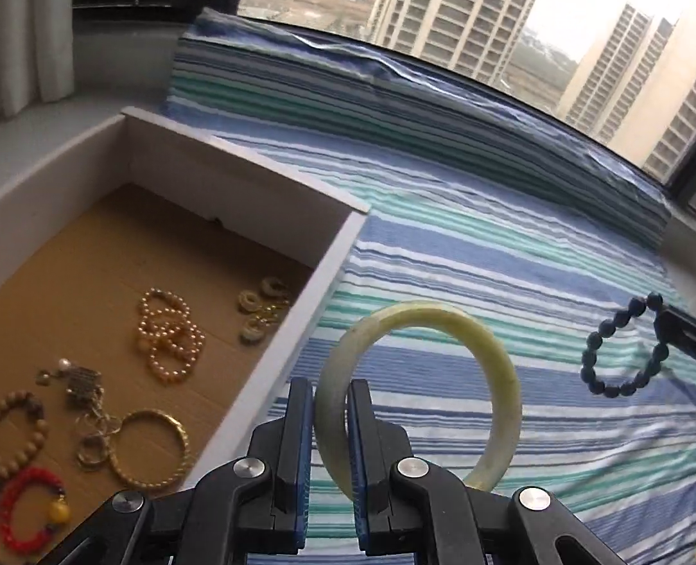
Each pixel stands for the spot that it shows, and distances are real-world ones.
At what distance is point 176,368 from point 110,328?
78 millimetres

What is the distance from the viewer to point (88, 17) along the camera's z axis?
557 mm

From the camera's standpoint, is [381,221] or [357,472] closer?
[357,472]

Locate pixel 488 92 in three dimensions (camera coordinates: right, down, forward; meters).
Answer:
(0.301, -0.400, 0.731)

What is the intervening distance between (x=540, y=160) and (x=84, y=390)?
2.739ft

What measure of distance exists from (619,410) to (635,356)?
131 millimetres

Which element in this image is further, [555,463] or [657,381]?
[657,381]

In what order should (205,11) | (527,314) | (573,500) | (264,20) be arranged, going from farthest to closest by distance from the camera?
1. (264,20)
2. (205,11)
3. (527,314)
4. (573,500)

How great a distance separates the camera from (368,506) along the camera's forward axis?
0.226 ft

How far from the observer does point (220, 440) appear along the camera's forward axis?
0.660 ft

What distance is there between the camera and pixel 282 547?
0.064 m

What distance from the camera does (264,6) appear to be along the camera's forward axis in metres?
0.654

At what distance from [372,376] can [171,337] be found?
193mm

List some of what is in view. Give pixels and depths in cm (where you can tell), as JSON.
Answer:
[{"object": "white box", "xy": [304, 314], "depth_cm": 27.6}, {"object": "pale green jade bangle", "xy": [496, 372]}]

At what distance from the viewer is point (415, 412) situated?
1.195ft

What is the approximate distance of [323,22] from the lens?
0.693 m

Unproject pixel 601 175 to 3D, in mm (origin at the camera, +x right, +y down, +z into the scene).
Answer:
(575, -241, 739)

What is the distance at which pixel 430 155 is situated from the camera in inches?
27.78
